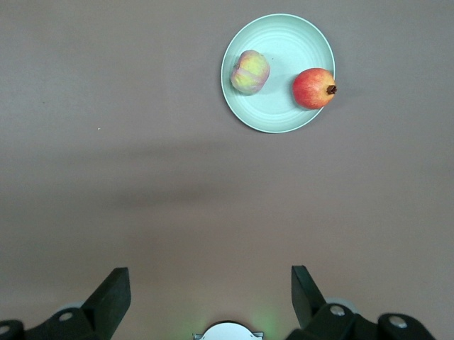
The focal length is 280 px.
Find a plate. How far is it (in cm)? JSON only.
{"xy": [294, 46], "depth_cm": 54.3}
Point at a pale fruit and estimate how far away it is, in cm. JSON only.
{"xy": [250, 76], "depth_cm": 50.3}
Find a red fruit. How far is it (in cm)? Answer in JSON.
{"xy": [314, 88], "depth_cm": 49.1}
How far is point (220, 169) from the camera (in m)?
0.61
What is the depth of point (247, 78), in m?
0.51
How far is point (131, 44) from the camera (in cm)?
55.4
